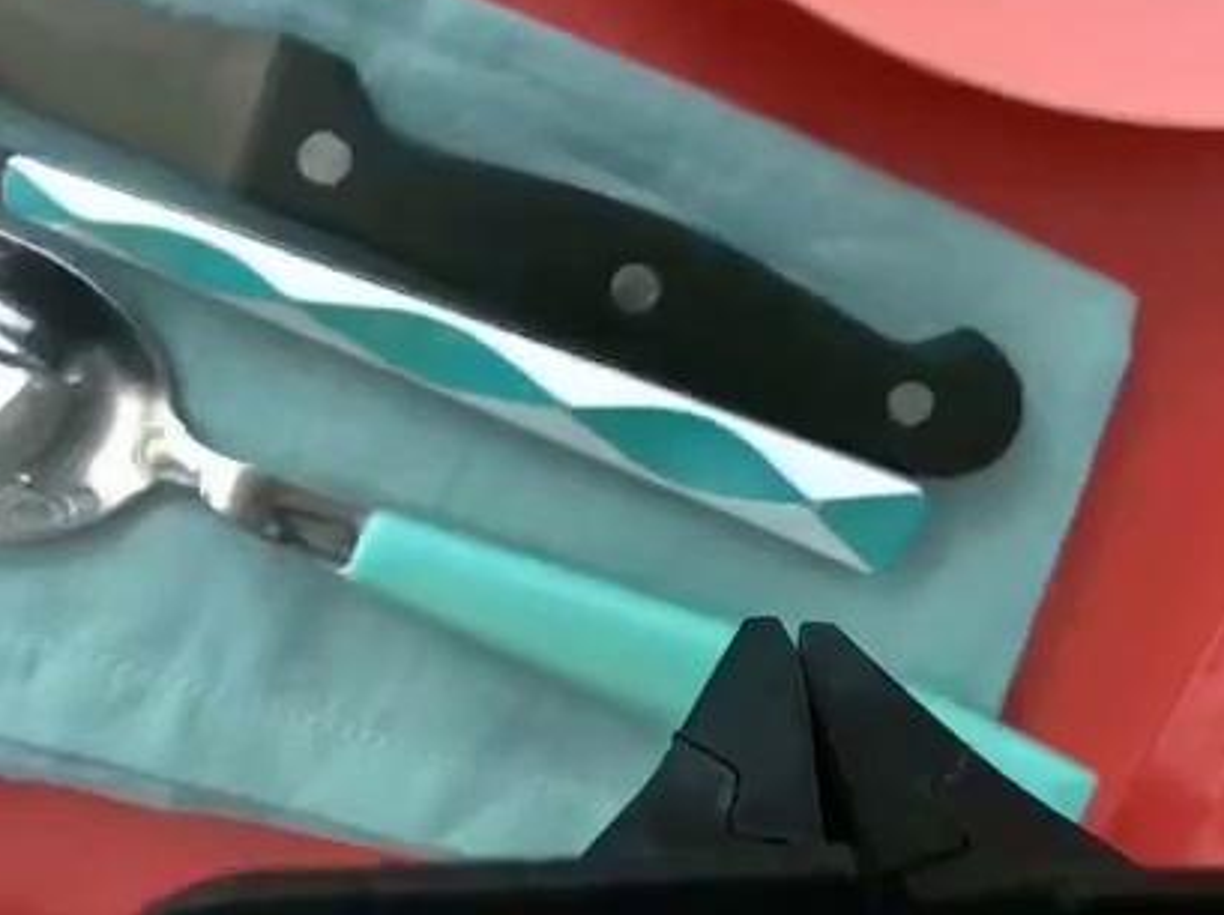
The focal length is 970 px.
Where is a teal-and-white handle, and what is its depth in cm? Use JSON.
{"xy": [752, 470], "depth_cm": 13.1}
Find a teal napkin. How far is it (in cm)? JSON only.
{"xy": [148, 662], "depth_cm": 12.8}
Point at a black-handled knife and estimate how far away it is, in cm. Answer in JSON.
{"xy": [225, 100], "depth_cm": 11.6}
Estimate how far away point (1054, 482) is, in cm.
14.4
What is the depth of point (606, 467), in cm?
13.5
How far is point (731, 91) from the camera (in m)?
0.131
